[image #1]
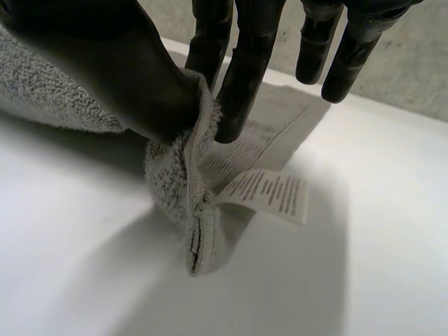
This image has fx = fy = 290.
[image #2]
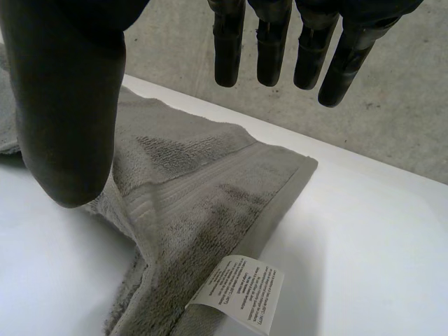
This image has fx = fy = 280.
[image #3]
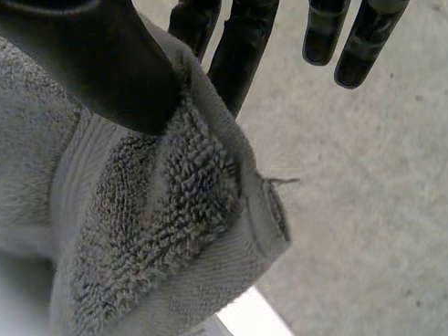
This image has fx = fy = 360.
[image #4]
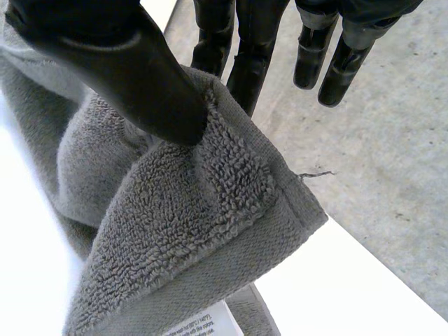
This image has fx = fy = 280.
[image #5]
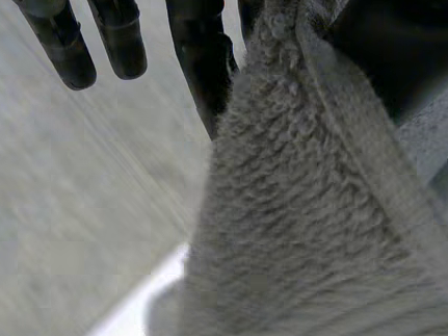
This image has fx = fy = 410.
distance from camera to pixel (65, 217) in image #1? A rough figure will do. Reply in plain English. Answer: The depth of pixel (65, 217) in image #1 is 15 centimeters.
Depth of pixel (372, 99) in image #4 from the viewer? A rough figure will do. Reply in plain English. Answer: The distance between the lens and pixel (372, 99) in image #4 is 62 centimeters.
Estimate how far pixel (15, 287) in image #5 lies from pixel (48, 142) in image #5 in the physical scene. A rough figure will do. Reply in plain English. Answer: Measured point to point, pixel (48, 142) in image #5 and pixel (15, 287) in image #5 are 19 centimeters apart.
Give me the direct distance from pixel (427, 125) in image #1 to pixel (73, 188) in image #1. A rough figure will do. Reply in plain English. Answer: Straight-line distance, pixel (427, 125) in image #1 to pixel (73, 188) in image #1: 54 centimeters.
